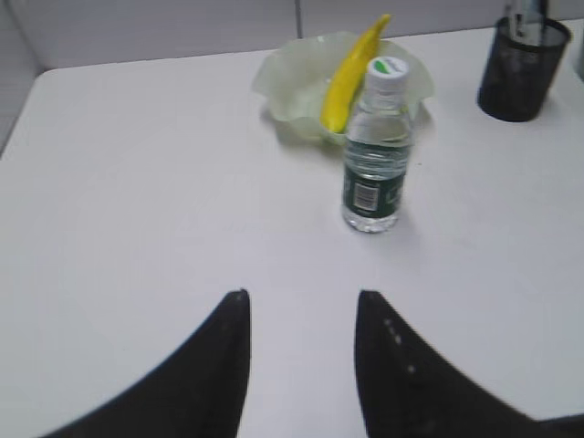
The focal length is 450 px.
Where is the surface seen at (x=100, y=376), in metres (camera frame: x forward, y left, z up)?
(0.360, 0.152, -0.139)

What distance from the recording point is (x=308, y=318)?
1.276 ft

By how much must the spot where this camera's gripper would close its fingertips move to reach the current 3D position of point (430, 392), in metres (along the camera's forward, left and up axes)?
(-0.047, -0.019, 0.005)

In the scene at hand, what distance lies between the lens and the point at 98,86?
25.24 inches

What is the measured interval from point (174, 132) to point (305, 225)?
225 millimetres

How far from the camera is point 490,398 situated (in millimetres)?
72

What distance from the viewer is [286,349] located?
14.59 inches

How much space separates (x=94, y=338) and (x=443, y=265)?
0.32m

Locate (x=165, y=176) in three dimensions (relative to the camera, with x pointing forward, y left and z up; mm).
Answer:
(514, 145, 28)

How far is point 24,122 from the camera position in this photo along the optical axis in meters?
0.59

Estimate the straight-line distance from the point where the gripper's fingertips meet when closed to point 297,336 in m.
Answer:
0.27

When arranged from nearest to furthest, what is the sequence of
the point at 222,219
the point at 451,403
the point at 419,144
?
the point at 451,403, the point at 222,219, the point at 419,144

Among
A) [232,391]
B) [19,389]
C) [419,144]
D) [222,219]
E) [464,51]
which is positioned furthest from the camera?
[464,51]

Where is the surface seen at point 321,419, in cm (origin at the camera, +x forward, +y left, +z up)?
(33.4, -2.1, -16.1)

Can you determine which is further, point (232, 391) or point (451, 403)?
point (232, 391)

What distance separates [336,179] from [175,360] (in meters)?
0.43

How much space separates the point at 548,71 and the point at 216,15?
441 millimetres

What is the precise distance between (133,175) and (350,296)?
11.17 inches

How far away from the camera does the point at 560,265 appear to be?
422 millimetres

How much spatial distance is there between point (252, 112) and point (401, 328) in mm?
523

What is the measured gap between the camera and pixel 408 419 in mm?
71

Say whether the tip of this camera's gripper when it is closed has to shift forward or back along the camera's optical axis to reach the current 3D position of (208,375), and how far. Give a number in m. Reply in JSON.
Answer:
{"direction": "back", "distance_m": 0.042}

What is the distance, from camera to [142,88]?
0.64 meters

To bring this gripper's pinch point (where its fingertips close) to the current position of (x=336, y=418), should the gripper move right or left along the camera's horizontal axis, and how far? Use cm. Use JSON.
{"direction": "right", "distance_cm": 3.0}

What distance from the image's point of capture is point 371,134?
14.58 inches

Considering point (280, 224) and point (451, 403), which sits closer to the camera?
point (451, 403)
